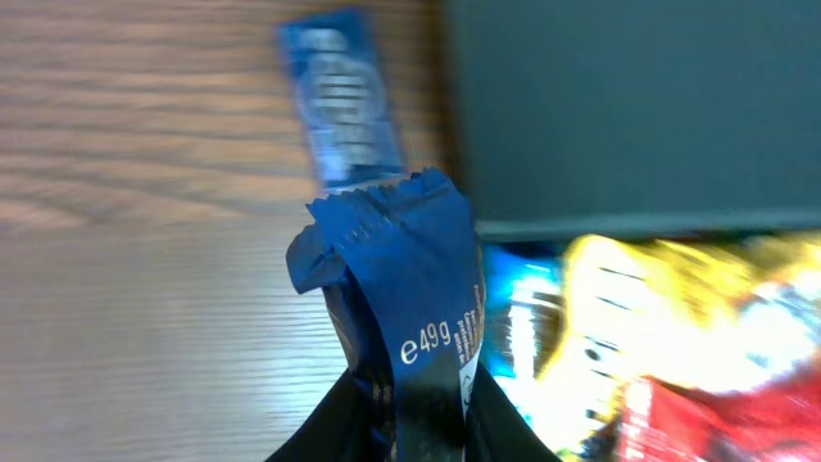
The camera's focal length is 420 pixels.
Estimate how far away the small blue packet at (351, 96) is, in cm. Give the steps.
Real size ≈ 3.8 cm
Edges: (299, 109), (384, 88)
Size in the image = √((384 - 299)² + (109 - 88)²) = 88 px
Depth = focal length × real size / size in the image = 420 × 3.8 / 88 = 18.1 cm
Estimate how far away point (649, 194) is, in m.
0.144
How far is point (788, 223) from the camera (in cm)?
14.7
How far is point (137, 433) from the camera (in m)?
0.217
